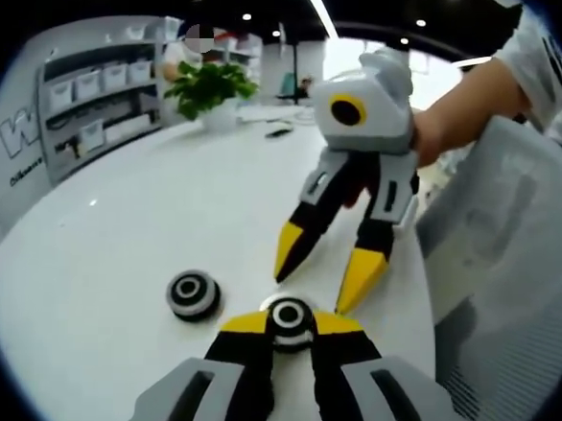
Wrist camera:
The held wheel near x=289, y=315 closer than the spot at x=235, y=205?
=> Yes.
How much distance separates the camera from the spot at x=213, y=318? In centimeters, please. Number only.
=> 13.4
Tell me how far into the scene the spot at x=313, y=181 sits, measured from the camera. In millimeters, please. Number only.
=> 172
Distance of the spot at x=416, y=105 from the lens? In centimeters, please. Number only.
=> 374.4
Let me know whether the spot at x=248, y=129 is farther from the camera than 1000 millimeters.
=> No.
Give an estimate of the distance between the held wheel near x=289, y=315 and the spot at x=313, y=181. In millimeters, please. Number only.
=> 109
